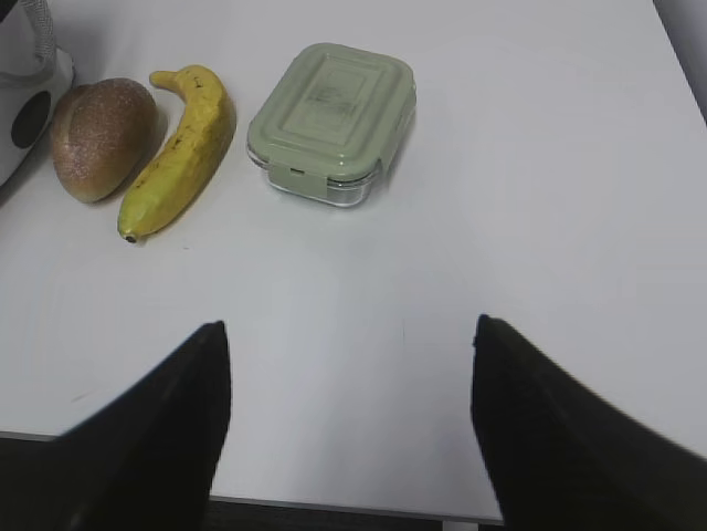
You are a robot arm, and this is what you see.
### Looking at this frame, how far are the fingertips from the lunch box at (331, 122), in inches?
Estimated at 12.1 in.

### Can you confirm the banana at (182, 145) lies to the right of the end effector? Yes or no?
No.

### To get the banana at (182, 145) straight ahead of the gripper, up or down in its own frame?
You'd move down.

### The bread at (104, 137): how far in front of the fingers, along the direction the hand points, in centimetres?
The bread at (104, 137) is 30.3 cm ahead.

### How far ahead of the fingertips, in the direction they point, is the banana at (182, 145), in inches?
The banana at (182, 145): 12.5 in.

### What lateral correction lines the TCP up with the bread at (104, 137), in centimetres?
It's 17.5 cm to the left.

